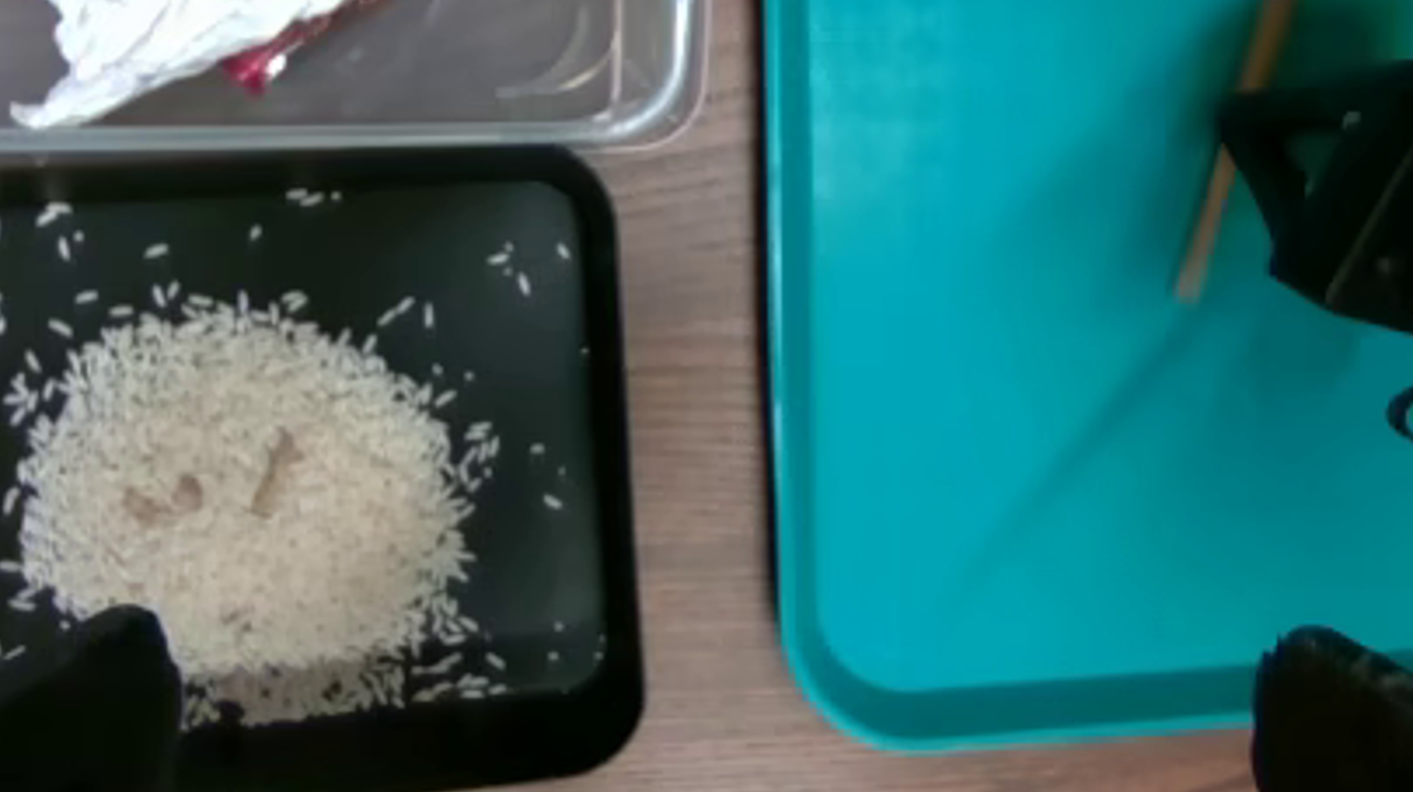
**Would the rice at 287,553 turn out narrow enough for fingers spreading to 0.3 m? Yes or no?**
yes

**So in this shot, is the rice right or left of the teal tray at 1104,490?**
left

